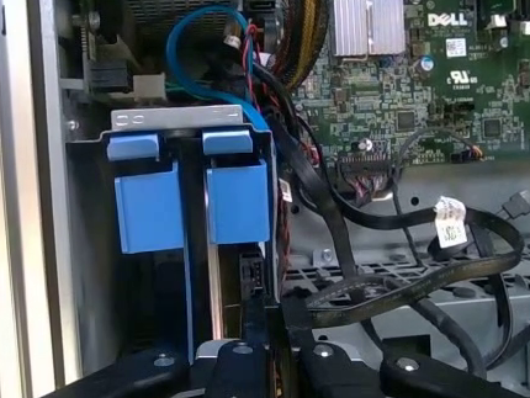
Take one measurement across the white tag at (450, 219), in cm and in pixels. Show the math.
True size ≈ 2.0 cm
Edges: (449, 198), (452, 245)
Size in pixels = √((452 − 449)² + (245 − 198)²) = 47 px
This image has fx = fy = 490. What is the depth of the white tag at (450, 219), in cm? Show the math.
Depth = focal length × true size ÷ size in pixels = 490 × 2.0 ÷ 47 = 20.9 cm
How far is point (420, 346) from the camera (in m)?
0.234
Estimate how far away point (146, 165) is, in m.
0.169
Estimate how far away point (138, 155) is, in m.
0.162
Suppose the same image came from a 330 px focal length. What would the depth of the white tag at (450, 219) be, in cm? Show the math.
Depth = focal length × true size ÷ size in pixels = 330 × 2.0 ÷ 47 = 14.0 cm
